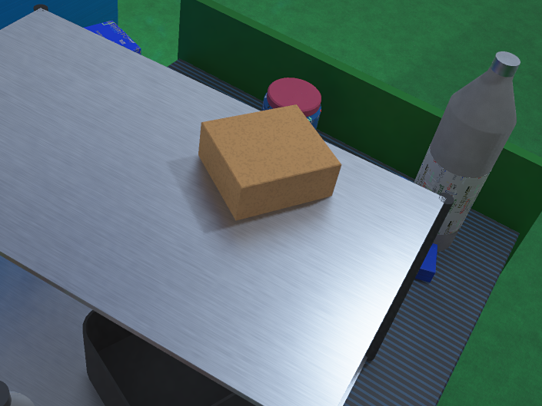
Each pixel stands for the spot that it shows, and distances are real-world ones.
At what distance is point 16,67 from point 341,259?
38.0 cm

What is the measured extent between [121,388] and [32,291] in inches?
7.02

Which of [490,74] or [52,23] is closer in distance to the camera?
[52,23]

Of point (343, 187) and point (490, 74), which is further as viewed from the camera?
point (490, 74)

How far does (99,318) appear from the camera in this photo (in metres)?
0.725

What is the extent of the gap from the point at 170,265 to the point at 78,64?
0.277 meters

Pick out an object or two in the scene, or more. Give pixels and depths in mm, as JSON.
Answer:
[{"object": "box", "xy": [267, 160], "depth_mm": 562}, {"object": "bottle", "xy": [470, 141], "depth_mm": 821}]

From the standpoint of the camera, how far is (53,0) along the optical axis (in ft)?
3.573

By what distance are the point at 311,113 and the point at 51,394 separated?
20.68 inches

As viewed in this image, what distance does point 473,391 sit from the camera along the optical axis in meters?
1.733

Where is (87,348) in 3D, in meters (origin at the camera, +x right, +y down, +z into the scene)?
(-0.194, 0.154, 0.696)

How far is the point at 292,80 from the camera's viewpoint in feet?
3.329

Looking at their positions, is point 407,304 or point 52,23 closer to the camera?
point 52,23

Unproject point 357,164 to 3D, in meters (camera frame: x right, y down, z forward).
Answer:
(0.085, -0.037, 0.639)

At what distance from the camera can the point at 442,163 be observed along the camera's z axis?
86.5cm

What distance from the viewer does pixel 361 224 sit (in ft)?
1.917

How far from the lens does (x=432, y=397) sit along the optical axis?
2.635 ft

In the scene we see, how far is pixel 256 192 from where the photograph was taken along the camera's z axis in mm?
548
